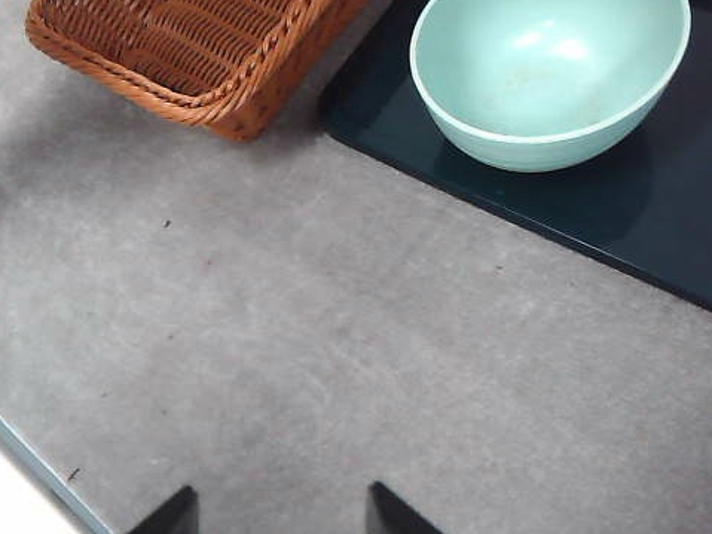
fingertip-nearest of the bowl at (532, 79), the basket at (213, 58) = bowl
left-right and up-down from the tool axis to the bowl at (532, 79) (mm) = right 135, up 75
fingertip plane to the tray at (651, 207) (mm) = 216
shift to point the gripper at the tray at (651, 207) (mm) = right 176, up 18
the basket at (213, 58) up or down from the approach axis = up
